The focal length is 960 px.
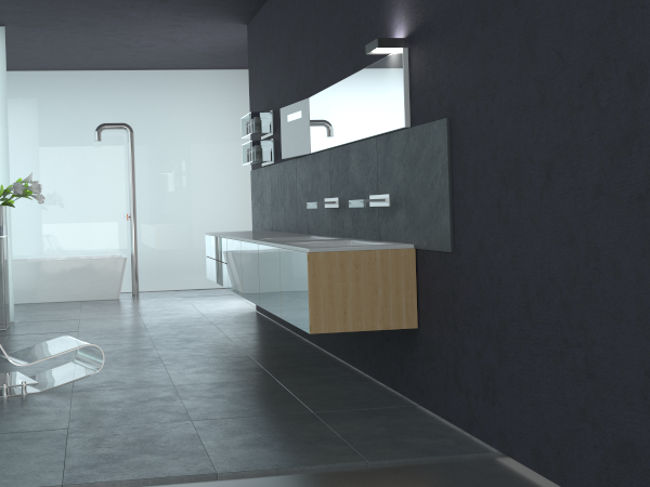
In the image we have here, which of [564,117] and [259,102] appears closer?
[564,117]

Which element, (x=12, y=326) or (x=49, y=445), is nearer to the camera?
(x=49, y=445)

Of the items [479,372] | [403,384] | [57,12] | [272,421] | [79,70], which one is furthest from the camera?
[79,70]

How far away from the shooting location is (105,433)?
5859mm

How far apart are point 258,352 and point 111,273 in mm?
6402

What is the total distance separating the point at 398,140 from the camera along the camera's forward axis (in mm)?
6654

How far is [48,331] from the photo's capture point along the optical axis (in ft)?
36.1

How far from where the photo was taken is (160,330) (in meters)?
10.9

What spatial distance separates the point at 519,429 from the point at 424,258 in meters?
1.57

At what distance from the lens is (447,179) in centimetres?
579

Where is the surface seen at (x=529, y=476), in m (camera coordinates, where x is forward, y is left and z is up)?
(4.89, -1.01, -1.16)

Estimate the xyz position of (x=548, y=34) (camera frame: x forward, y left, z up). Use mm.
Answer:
(4528, -1036, 975)

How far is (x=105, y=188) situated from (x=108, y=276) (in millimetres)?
1830

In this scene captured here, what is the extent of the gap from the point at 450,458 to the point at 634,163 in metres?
2.07

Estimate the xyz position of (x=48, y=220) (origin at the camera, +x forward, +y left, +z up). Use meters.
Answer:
(15.72, 4.61, 0.39)

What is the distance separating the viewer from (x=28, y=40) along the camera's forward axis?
13.0 meters

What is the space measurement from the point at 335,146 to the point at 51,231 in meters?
8.84

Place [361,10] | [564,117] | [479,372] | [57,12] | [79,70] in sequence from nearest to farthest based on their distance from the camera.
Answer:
[564,117]
[479,372]
[361,10]
[57,12]
[79,70]

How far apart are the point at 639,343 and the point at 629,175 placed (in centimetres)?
67

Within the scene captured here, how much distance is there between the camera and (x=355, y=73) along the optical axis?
7530 millimetres

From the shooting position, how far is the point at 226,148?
1641cm

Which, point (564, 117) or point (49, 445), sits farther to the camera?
point (49, 445)

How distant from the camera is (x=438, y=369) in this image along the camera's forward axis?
20.1ft
